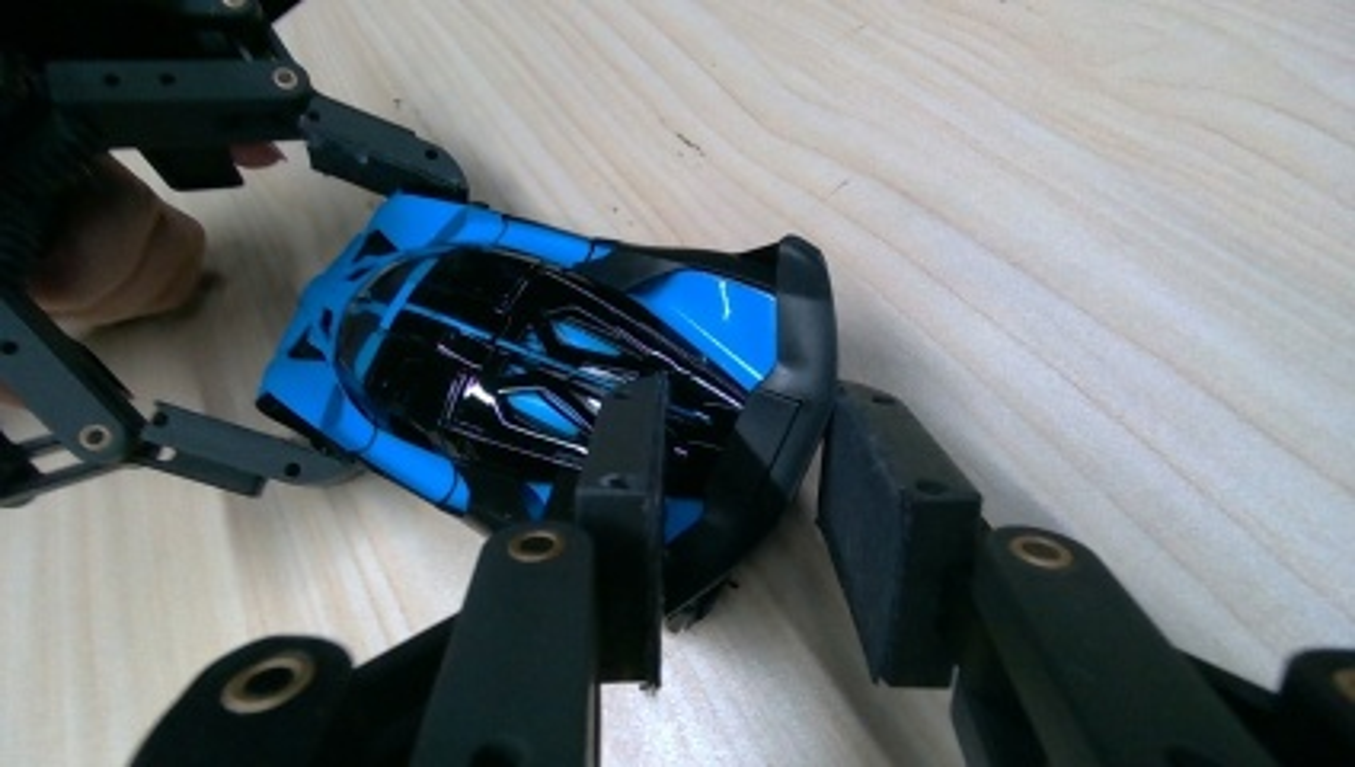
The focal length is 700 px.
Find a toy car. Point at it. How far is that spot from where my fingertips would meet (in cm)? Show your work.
Where the fingertips would meet: pixel (731, 424), depth: about 11.2 cm
Toy car: pixel (480, 317), depth: about 11.9 cm
Ahead = object depth - fingertip depth = 11.9 - 11.2 = 0.7 cm
Right of the fingertips: about -4.2 cm
Down from the fingertips: about -1.8 cm
Total distance = sqrt(ahead^2 + right^2 + down^2) = sqrt(0.7^2 + (-4.2)^2 + (-1.8)^2) = 4.6 cm
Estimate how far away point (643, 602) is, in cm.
7.4
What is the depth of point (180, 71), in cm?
15.2
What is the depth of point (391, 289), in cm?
14.0
